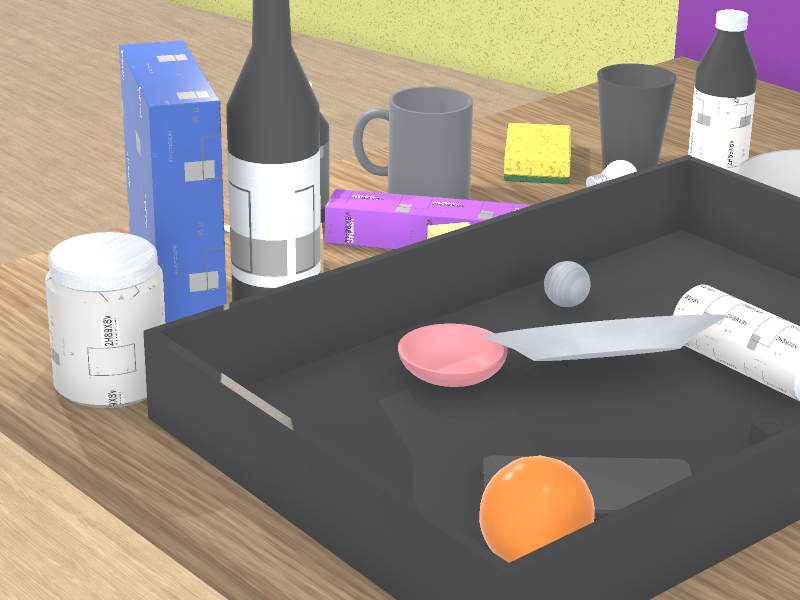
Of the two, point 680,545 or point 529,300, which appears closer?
point 680,545

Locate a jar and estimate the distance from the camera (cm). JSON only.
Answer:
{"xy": [102, 316], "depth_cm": 129.4}

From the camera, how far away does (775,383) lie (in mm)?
1347

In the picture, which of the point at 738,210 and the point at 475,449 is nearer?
the point at 475,449

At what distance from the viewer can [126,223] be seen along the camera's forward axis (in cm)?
373.4

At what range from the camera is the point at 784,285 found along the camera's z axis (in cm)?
154.6

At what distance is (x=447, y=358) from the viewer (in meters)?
1.402

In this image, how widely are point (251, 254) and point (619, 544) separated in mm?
479

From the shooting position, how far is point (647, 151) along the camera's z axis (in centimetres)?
176.8

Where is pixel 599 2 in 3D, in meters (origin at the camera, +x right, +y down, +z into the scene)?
(0.504, -0.751, 4.372)

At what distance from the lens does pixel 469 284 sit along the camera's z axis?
1489 millimetres

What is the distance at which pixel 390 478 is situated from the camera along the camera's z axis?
1.243 m

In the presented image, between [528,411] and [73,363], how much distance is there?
13.76 inches

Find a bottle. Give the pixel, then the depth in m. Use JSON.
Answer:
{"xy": [724, 95], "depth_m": 1.675}

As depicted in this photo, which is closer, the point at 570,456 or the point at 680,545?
the point at 680,545

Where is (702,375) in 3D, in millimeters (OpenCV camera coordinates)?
(243, 61, 1391)

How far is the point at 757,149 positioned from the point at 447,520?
0.818 metres

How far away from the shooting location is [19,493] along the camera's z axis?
275.6 cm

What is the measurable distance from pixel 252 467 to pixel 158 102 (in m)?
0.304
